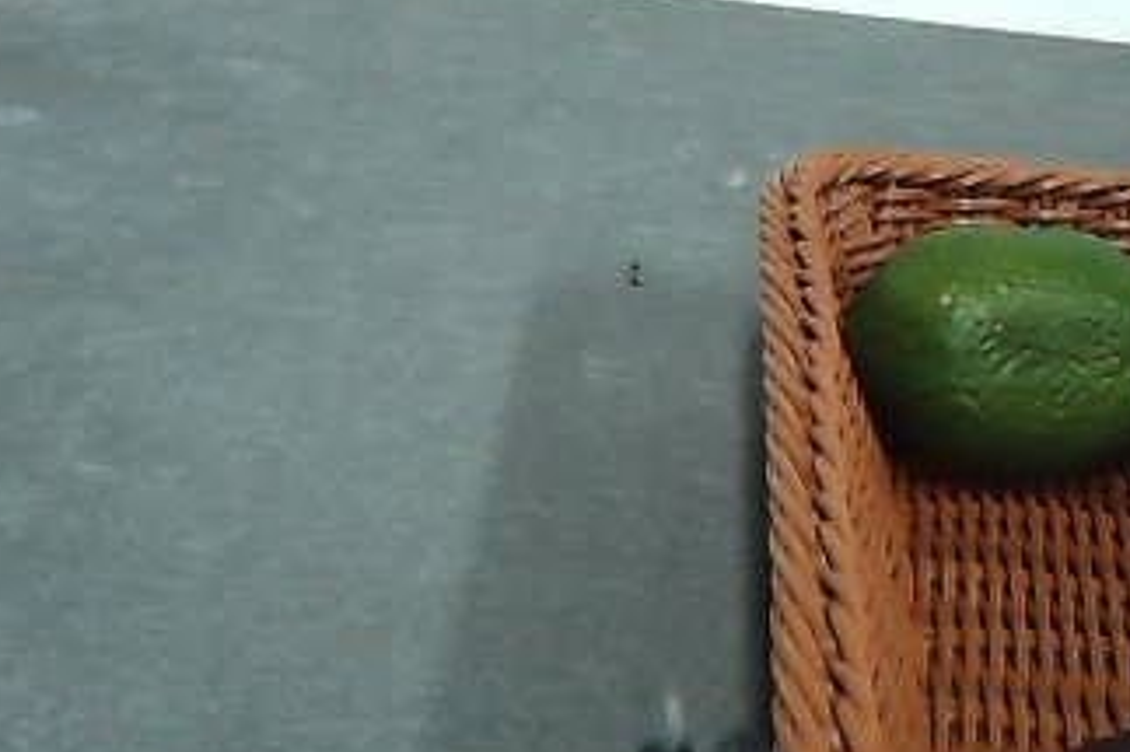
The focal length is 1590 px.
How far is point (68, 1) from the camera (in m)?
0.630
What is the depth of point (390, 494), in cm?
36.4
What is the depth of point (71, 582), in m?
0.324
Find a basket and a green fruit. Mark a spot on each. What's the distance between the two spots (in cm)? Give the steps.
Basket: pixel (963, 631), depth ~ 32.5 cm
Green fruit: pixel (1016, 351), depth ~ 34.8 cm
Difference across the image ~ 6.0 cm
Depth difference = 34.8 - 32.5 = 2.3 cm
Distance = sqrt(difference across the image**2 + depth difference**2) = sqrt(6.0**2 + 2.3**2) = 6.4 cm
